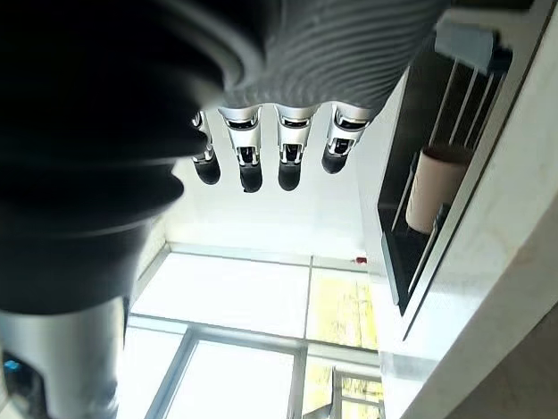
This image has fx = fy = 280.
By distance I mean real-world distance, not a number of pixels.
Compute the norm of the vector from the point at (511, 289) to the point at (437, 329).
120 millimeters.

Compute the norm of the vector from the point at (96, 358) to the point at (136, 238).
28 millimeters.

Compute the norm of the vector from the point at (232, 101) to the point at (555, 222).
243 millimeters.

